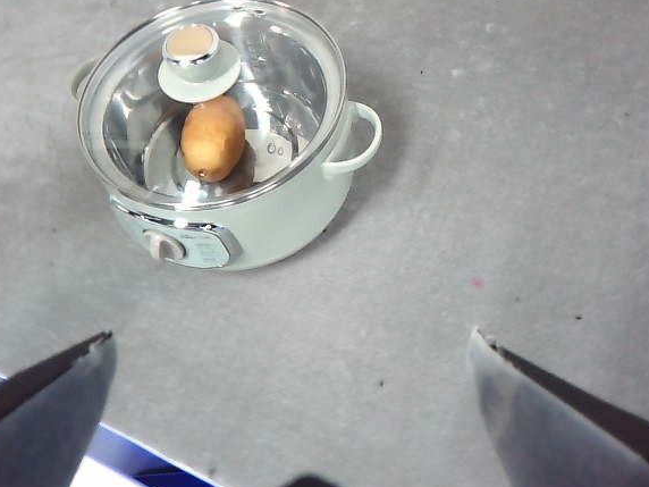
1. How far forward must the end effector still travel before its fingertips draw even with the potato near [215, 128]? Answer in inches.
Close to 14.0 inches.
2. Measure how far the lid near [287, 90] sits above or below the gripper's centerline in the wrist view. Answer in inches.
Roughly 1.3 inches up.
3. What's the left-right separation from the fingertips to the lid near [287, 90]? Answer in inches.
0.6 inches left, approximately.
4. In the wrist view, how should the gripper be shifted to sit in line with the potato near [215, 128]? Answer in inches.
The move is 3.1 inches left and 0.2 inches up.
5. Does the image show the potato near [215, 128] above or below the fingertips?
The potato near [215, 128] appears above the fingertips in the image.
